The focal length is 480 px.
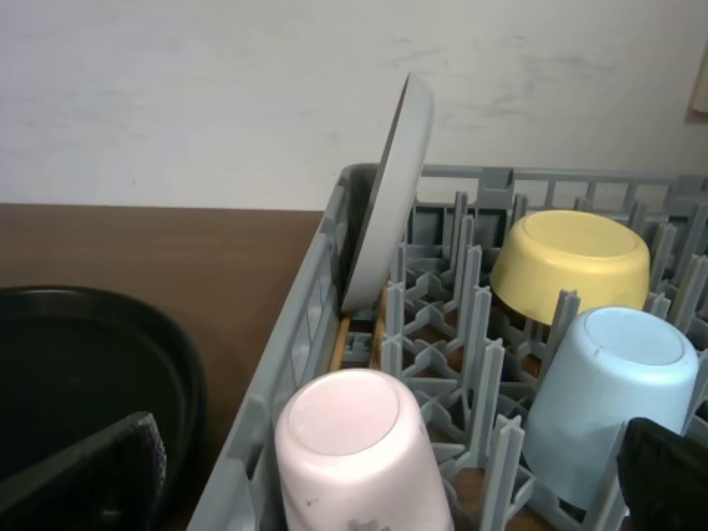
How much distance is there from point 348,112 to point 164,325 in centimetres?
33.0

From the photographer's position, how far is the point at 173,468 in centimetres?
28.1

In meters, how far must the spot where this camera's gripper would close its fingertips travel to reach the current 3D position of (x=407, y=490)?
0.10

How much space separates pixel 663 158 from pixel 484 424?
0.49m

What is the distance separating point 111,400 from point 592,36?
0.58 meters

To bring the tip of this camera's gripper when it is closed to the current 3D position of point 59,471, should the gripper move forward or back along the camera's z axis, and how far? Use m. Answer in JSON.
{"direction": "back", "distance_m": 0.023}

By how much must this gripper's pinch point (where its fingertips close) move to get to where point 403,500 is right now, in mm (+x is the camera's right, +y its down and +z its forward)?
(12, 54, 83)

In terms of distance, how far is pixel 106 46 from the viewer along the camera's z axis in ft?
1.86

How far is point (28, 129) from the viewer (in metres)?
0.62

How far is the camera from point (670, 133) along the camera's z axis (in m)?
0.55

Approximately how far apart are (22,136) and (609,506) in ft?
2.39

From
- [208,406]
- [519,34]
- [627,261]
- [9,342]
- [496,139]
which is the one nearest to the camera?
[627,261]

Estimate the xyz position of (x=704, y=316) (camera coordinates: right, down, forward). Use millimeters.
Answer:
(301, 44, 388)

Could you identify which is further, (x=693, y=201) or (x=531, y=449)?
(x=693, y=201)

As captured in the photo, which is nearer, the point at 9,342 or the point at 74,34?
the point at 9,342

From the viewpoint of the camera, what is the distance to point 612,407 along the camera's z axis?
20.5cm

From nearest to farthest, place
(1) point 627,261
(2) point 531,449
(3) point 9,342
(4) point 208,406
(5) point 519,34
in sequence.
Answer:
(2) point 531,449 < (1) point 627,261 < (4) point 208,406 < (3) point 9,342 < (5) point 519,34

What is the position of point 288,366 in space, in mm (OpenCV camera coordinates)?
(-33, 51, 247)

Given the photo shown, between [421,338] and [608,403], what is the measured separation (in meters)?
0.18

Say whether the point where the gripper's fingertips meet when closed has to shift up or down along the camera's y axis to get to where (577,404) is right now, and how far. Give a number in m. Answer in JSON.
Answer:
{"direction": "down", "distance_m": 0.031}

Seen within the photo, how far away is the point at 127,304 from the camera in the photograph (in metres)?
0.41

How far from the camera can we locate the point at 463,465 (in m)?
0.27

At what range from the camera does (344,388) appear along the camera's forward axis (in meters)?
0.20

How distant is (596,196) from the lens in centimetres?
47.1

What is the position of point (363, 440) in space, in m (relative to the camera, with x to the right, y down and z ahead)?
(0.004, 0.065, 0.178)

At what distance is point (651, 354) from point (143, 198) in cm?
62.2

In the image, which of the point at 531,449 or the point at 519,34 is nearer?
the point at 531,449
